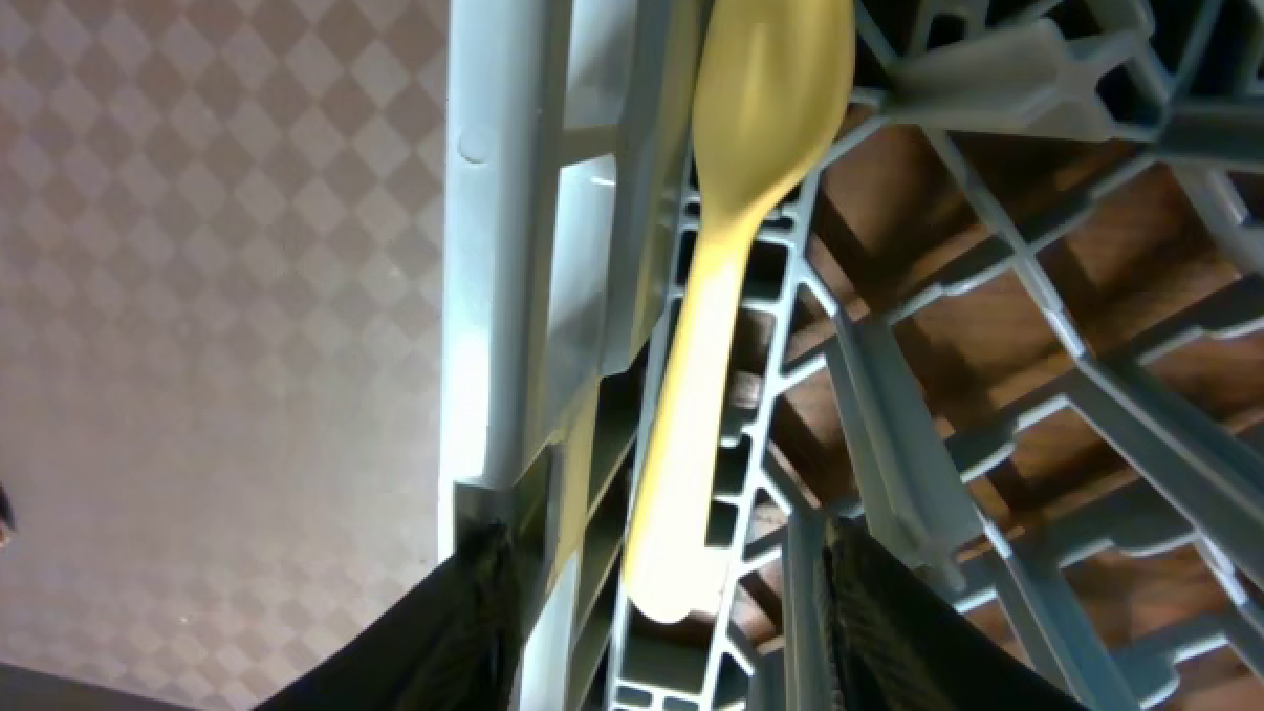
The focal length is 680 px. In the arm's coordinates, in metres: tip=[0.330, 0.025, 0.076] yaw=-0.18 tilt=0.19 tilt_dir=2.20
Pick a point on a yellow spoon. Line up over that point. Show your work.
Yellow spoon: pixel (776, 63)
Where the gripper would land: (694, 410)
Gap right in the picture ≈ 0.014 m
Gap up in the picture ≈ 0.071 m
Picture right, in the arm's axes = (cos(yaw), sin(yaw)) = (cos(-0.18), sin(-0.18)) = (0.984, -0.179)
Picture up, in the arm's axes = (-sin(yaw), cos(yaw)) = (0.179, 0.984)
Move = gap right * picture right + gap up * picture up = 0.014 * (0.984, -0.179) + 0.071 * (0.179, 0.984) = (0.026, 0.067) m
Goal = tip + move = (0.330, 0.025) + (0.026, 0.067) = (0.356, 0.092) m
Distance to move = sqrt(0.026^2 + 0.067^2) = 0.072 m
Already lined up (within 0.02 m)? 0.072 >= 0.02, so no
